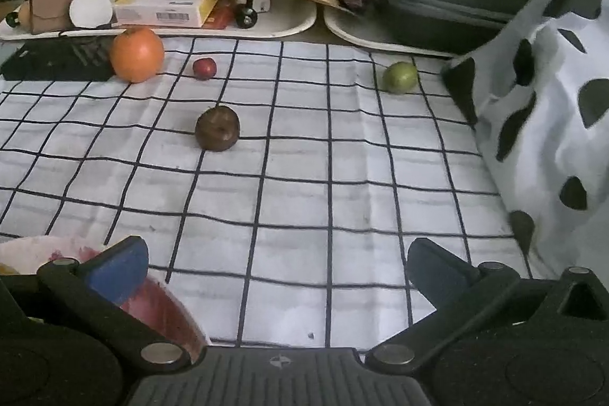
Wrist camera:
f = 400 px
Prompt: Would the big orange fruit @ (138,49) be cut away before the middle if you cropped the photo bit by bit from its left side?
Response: Yes

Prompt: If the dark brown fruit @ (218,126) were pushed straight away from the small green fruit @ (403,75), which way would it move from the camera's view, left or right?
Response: Left

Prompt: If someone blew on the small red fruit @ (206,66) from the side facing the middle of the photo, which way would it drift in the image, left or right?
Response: Left

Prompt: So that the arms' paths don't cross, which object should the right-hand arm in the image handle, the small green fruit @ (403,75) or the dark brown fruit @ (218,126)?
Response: The small green fruit

